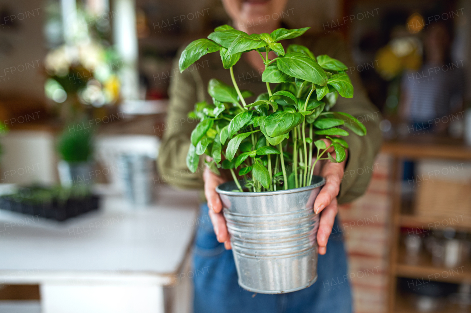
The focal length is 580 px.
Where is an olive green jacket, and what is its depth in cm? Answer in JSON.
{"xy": [251, 82], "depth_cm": 109.2}
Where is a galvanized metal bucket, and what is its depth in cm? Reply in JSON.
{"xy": [273, 236], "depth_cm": 77.2}
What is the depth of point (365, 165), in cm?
93.8
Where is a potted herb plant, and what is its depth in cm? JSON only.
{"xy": [271, 153], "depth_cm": 76.4}
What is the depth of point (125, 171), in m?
1.372
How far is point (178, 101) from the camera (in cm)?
116.8
